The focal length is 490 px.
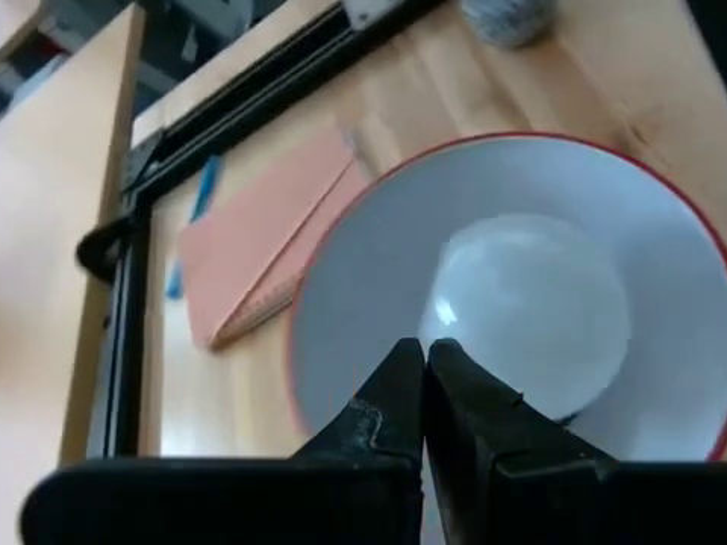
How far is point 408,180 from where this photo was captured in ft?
0.520

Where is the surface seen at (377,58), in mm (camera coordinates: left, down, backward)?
(-13, -188, -431)

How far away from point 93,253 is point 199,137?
0.158 metres

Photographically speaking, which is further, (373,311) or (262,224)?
(262,224)

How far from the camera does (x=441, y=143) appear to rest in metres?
0.349

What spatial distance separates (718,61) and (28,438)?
2.073ft

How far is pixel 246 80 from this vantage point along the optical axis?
50.1cm

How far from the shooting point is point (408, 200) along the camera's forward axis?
6.25 inches

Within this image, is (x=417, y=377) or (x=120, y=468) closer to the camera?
(x=120, y=468)

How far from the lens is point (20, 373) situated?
58.2 centimetres

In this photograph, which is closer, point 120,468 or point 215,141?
point 120,468

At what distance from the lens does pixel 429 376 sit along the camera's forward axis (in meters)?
0.086

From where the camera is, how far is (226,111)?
52.2 cm

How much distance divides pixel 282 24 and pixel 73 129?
0.515 m

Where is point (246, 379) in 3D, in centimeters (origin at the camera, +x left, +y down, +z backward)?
(8.4, 7.6, -35.3)

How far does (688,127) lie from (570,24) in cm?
12.3

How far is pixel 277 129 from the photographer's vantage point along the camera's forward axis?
0.466 metres
